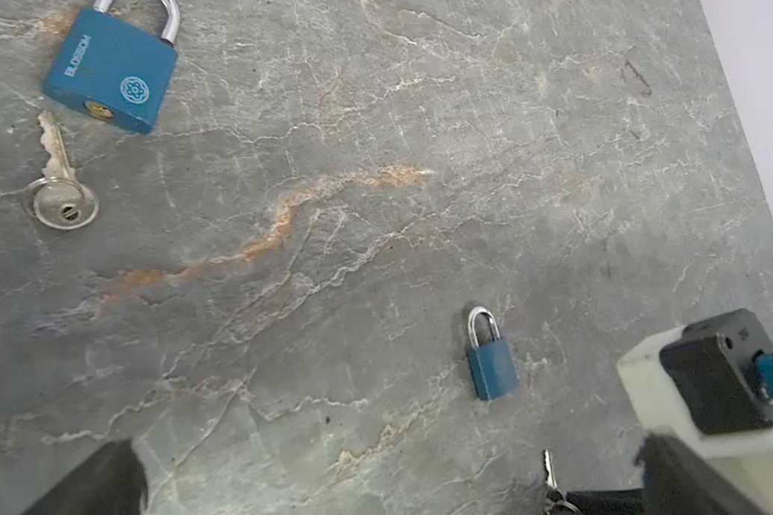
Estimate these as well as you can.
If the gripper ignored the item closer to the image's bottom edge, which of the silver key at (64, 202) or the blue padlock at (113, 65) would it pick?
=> the blue padlock
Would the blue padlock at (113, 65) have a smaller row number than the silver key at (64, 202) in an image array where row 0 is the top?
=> yes
